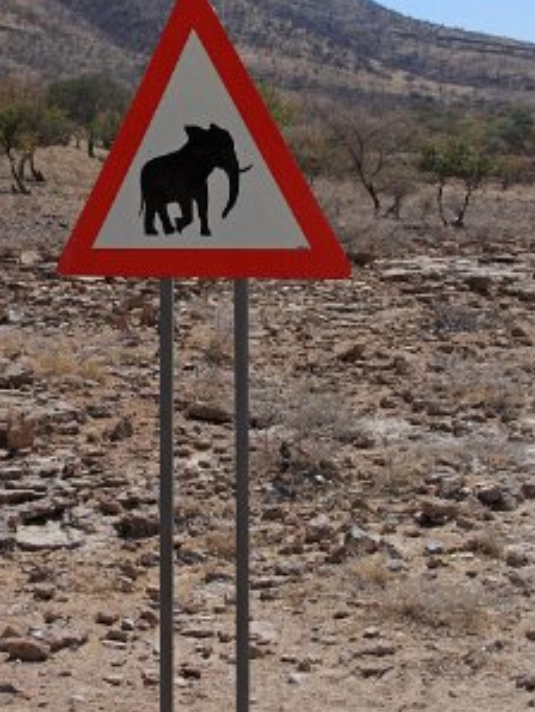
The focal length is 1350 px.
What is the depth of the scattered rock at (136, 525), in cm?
560.2
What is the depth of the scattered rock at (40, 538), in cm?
548.8
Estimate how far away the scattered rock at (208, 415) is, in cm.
730.1
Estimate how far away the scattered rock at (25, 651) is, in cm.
434.0
